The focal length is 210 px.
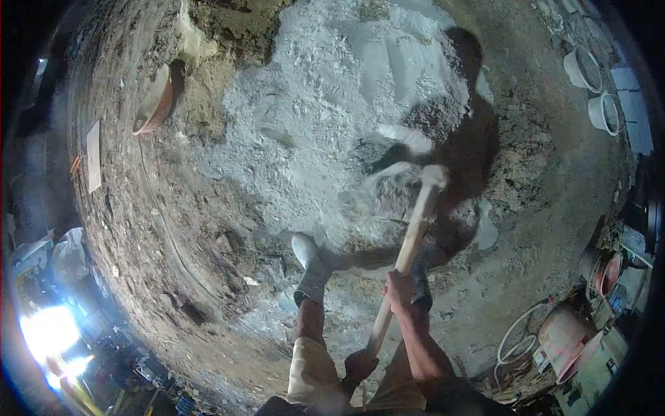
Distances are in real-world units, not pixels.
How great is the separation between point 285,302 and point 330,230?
0.51 metres

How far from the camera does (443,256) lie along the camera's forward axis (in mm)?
850

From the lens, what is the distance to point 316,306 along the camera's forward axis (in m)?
0.69

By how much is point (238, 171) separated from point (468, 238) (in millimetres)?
1062

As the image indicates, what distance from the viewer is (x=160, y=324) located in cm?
129.9

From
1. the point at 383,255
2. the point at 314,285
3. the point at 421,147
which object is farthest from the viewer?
the point at 383,255

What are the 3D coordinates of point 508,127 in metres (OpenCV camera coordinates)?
(0.747, -0.335, 0.639)

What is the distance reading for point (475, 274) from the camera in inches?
33.82

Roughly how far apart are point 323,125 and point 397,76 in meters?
0.30

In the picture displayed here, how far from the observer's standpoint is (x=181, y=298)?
3.682 ft

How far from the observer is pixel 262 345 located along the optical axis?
1148 millimetres

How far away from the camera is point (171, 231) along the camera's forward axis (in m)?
1.01

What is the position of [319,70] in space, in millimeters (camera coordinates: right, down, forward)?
(-49, -446, 604)

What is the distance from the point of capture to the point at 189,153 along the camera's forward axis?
893 millimetres

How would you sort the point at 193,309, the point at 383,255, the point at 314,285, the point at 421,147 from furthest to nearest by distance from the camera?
the point at 193,309
the point at 383,255
the point at 314,285
the point at 421,147

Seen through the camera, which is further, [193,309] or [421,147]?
[193,309]

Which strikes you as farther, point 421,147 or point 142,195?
point 142,195

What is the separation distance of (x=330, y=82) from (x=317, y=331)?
0.81 meters

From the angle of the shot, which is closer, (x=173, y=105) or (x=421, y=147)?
(x=421, y=147)

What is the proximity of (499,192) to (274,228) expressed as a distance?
102.6 centimetres

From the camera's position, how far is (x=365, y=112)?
606 millimetres

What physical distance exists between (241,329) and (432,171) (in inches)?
54.55

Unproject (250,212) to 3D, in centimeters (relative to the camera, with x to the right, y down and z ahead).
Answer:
(-37.4, 3.2, 90.7)
